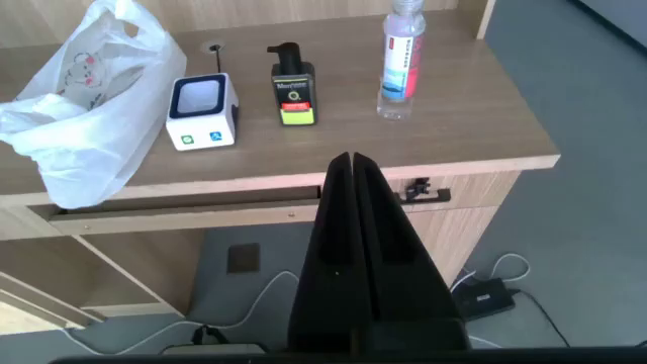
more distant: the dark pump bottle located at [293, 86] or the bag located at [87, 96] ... bag
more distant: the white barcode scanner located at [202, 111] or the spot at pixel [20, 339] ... spot at pixel [20, 339]
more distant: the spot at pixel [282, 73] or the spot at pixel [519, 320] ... spot at pixel [519, 320]
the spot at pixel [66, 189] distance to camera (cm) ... 47
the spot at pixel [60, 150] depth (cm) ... 44
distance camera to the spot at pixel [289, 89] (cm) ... 51
